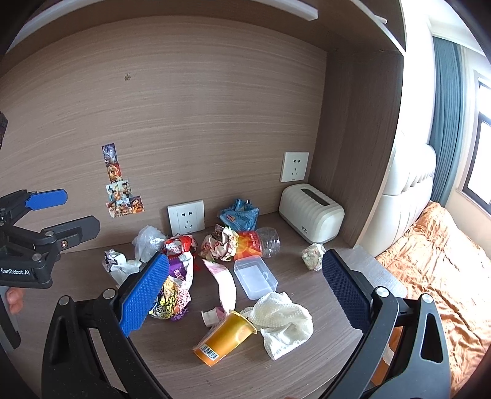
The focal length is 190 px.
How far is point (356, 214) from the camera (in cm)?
41.4
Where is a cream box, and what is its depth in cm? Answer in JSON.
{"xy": [311, 212], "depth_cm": 42.4}
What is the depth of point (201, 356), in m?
0.18
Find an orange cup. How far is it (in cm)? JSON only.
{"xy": [226, 338], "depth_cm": 20.7}
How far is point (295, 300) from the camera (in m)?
0.31
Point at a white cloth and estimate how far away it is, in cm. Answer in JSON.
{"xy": [282, 322], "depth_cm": 25.3}
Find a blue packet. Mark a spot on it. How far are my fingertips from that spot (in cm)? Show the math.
Where the fingertips would meet: at (246, 253), depth ≈ 12.9 cm
Blue packet: at (239, 215), depth ≈ 42.8 cm
Ahead = object depth − fingertip depth = 42.8 − 12.9 = 29.9 cm
Right of the fingertips ≈ -1.2 cm
Down from the fingertips ≈ -0.5 cm
Total distance = √(ahead² + right² + down²) = √(29.9² + (-1.2)² + (-0.5)²) = 29.9 cm
